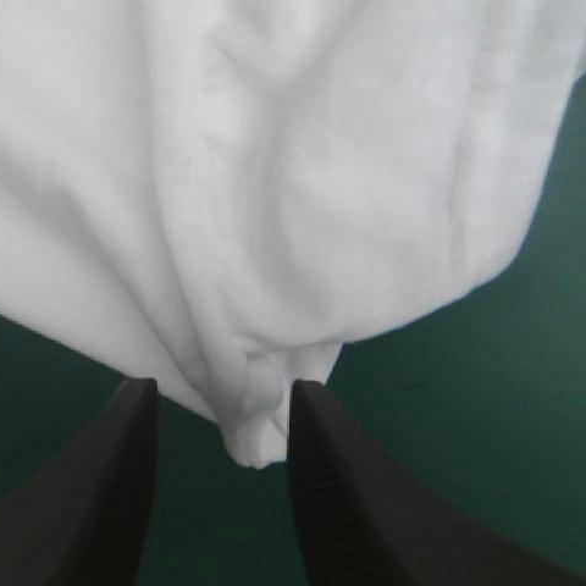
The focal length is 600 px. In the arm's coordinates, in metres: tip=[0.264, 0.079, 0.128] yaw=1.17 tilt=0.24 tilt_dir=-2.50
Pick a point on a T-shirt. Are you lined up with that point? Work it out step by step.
T-shirt: pixel (255, 446)
Going straight down, the gripper lands at: (255, 341)
Gap right in the image: about 0.001 m
Gap up in the image: about -0.035 m
Image right, in the arm's axes = (cos(yaw), sin(yaw)) = (cos(1.17), sin(1.17)) = (0.390, 0.921)
Image up, in the arm's axes = (-sin(yaw), cos(yaw)) = (-0.921, 0.390)
Move = gap right * image right + gap up * image up = 0.001 * (0.390, 0.921) + (-0.035) * (-0.921, 0.390) = (0.033, -0.013) m
Goal = tip + move = (0.264, 0.079) + (0.033, -0.013) = (0.297, 0.066) m
Distance to move = sqrt(0.033^2 + (-0.013)^2) = 0.035 m
Lined up (within 0.02 m)? 0.035 >= 0.02, so no
